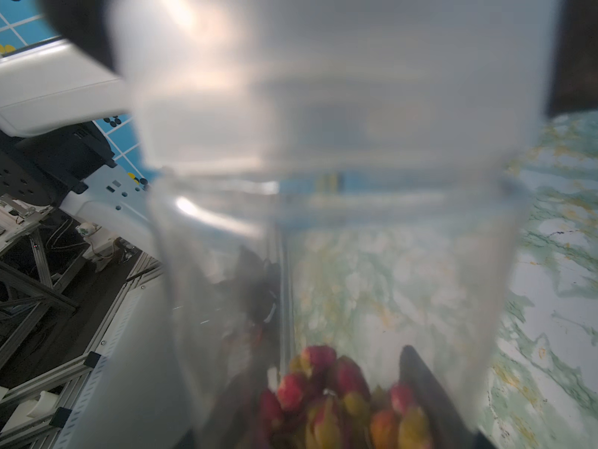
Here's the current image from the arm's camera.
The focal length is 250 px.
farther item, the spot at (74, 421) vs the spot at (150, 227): spot at (74, 421)
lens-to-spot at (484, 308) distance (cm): 31.6
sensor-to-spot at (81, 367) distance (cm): 65.3
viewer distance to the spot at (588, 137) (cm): 41.1
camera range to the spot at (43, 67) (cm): 21.3
